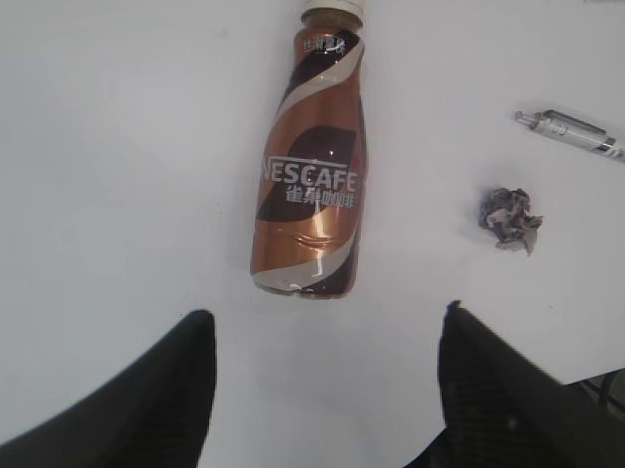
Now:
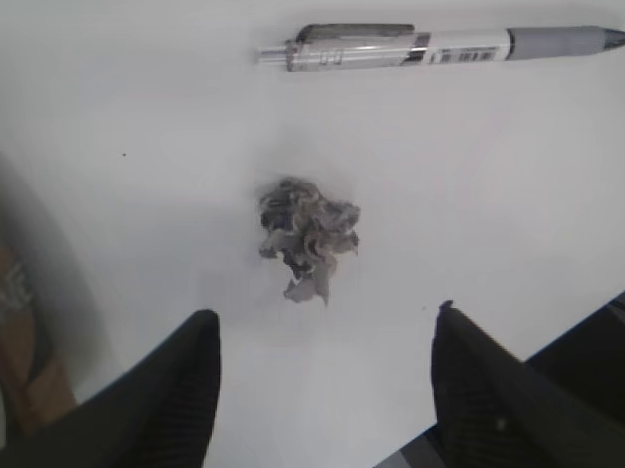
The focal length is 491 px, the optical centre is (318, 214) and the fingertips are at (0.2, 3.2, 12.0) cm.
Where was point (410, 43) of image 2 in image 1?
[603, 140]
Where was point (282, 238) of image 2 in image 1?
[503, 215]
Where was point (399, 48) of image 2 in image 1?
[596, 140]
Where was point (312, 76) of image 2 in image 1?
[541, 138]
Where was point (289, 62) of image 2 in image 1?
[535, 124]
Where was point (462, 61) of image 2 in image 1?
out of view
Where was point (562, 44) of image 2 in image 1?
out of view
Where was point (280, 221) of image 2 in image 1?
[505, 205]
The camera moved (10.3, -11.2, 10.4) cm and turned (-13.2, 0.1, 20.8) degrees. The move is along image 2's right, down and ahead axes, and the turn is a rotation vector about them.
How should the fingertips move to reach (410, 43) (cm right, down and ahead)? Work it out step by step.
In image 1: (603, 140)
Lens distortion: small
With the camera's turn undone = (603, 140) rotated by (13.2, -0.1, -20.8) degrees = (557, -88)
Parallax in x = 557 − 410 = 147 px
Pixels from centre = 557 − 318 = 239 px
Depth = (focal length × move right − pixels from centre × move ahead) / parallax = (491 × 10.3 − 239 × 10.4) / 147 = (5057.3 − 2485.6) / 147 = 2571.7 / 147 = 17.5 cm
Right of the camera = (x − centre x) × depth / focal length = (410 − 318) × 17.5 / 491 = 3.3 cm
Down from the camera = (y − centre y) × depth / focal length = (43 − 214) × 17.5 / 491 = -6.1 cm
From the fingertips = (right, down, depth) − fingertips = (3.3, -6.1, 17.5) − (0.2, 3.2, 12.0) = (3.1, -9.3, 5.5) cm
If I closed now, would that point be between the fingertips? no
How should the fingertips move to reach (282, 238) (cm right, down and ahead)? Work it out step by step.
In image 1: (503, 215)
Lens distortion: small
With the camera's turn undone = (503, 215) rotated by (13.2, -0.1, -20.8) degrees = (477, 33)
Parallax in y = 33 − 238 = -205 px
Pixels from centre = 33 − 214 = -181 px
Depth = (focal length × move down − pixels from centre × move ahead) / parallax = (491 × (-11.2) − (-181) × 10.4) / (-205) = (-5499.2 − (-1882.4)) / (-205) = -3616.8 / (-205) = 17.6 cm
Right of the camera = (x − centre x) × depth / focal length = (282 − 318) × 17.6 / 491 = -1.3 cm
Down from the camera = (y − centre y) × depth / focal length = (238 − 214) × 17.6 / 491 = 0.9 cm
From the fingertips = (right, down, depth) − fingertips = (-1.3, 0.9, 17.6) − (0.2, 3.2, 12.0) = (-1.5, -2.3, 5.6) cm
If I closed now, would that point be between the fingertips? no
